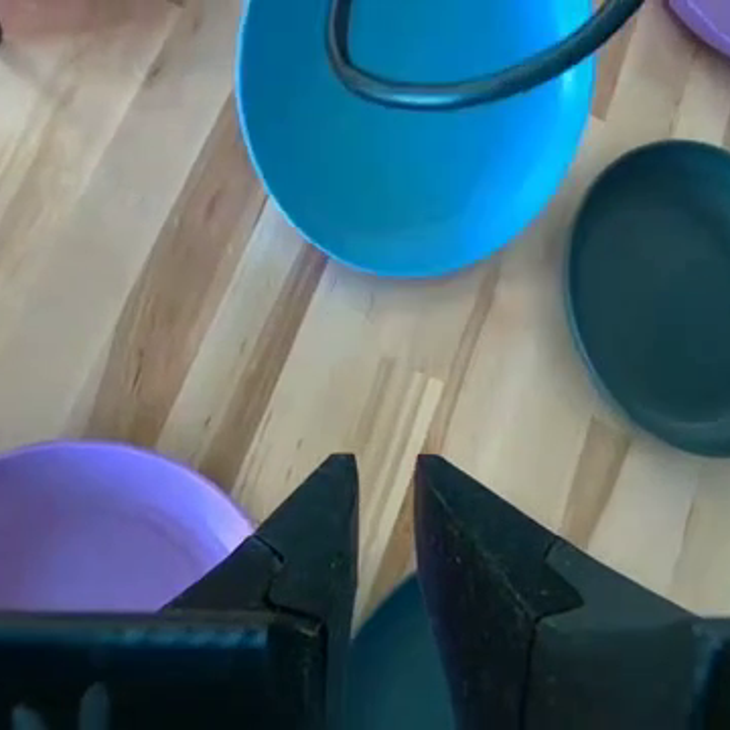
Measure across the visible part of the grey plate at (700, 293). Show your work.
True size: about 19.6 cm
Edge pixels: (700, 144), (700, 453)
Apparent size = 453 - 144 = 309 px
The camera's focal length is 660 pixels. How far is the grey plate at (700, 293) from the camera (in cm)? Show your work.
Distance = focal length * true size / apparent size = 660 * 19.6 / 309 = 41.9 cm
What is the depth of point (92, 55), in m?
0.352
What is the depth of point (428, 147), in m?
0.380
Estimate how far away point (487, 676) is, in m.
0.072
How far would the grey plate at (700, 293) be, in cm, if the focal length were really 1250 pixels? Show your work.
Distance = focal length * true size / apparent size = 1250 * 19.6 / 309 = 79.3 cm
